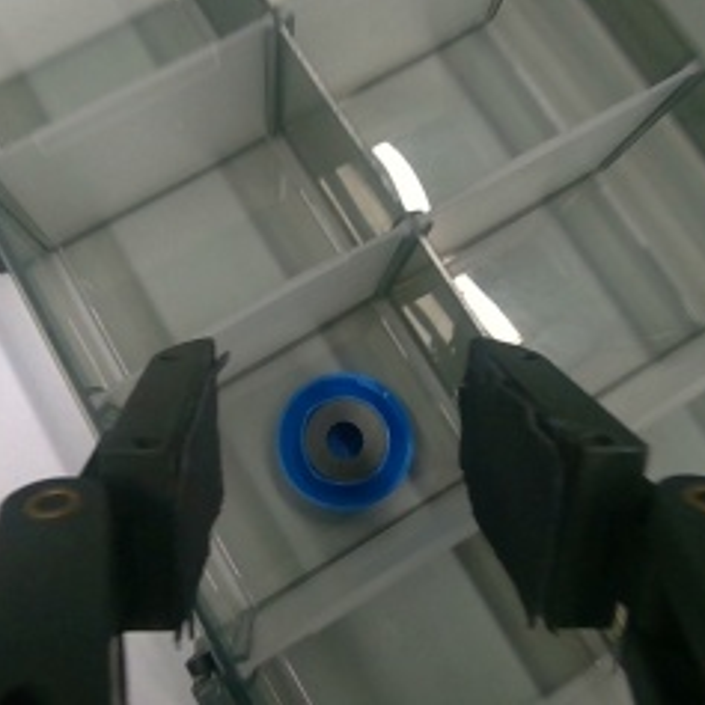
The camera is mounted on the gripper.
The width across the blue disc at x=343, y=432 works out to 2.9 cm.
